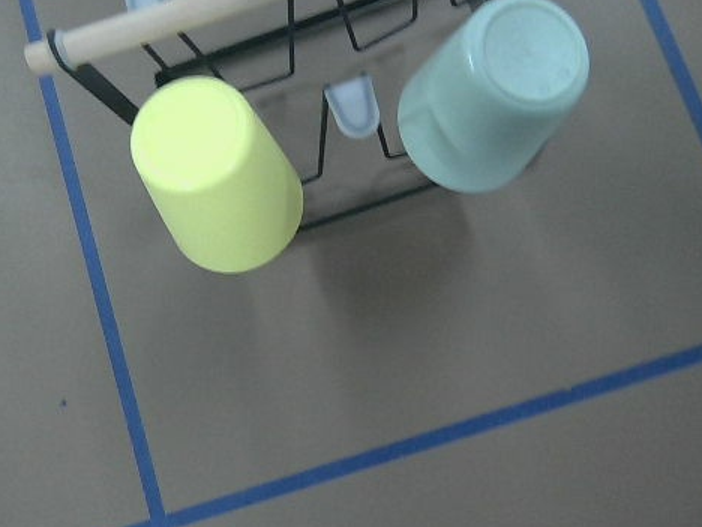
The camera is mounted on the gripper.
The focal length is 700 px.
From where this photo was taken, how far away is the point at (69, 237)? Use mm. 440 mm
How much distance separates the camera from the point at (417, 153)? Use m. 0.328 m
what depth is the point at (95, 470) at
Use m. 0.388 m
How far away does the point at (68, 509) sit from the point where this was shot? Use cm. 38.1 cm
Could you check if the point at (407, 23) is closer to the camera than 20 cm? no
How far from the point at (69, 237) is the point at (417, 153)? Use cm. 24.3 cm
